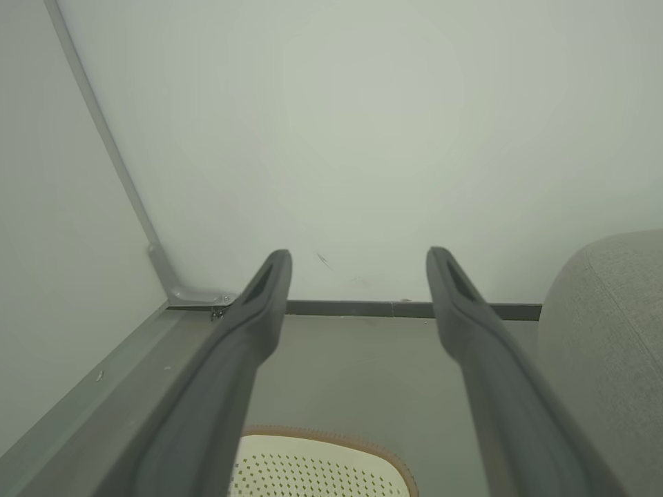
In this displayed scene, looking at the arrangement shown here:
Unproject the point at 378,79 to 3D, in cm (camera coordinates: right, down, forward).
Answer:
(9.2, -32.5, 67.7)

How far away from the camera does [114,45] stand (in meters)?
0.812

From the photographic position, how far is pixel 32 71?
779mm

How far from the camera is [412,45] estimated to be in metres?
0.634

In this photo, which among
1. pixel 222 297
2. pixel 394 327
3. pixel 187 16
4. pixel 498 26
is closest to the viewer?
pixel 498 26

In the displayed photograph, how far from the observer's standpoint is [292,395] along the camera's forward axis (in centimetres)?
76.5

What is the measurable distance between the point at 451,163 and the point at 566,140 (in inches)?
8.14

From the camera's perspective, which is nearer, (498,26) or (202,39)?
(498,26)

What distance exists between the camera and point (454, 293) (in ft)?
0.297

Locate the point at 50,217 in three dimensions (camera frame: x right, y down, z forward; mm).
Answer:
(-632, -70, 782)

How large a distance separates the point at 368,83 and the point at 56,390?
935 mm

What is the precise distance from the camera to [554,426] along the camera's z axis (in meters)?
0.058

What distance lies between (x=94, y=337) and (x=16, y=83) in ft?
1.915

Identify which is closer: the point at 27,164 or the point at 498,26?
the point at 498,26

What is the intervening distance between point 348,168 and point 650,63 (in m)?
0.547

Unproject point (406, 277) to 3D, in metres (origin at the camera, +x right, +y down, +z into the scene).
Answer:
(0.195, 0.076, 0.875)

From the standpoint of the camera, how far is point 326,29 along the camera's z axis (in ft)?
2.177

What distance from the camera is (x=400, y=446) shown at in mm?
611

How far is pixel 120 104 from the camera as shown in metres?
0.880

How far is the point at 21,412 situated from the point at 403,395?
793 mm

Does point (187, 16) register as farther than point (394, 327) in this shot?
No

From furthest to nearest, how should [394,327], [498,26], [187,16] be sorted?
1. [394,327]
2. [187,16]
3. [498,26]

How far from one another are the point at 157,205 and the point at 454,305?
1.056 m
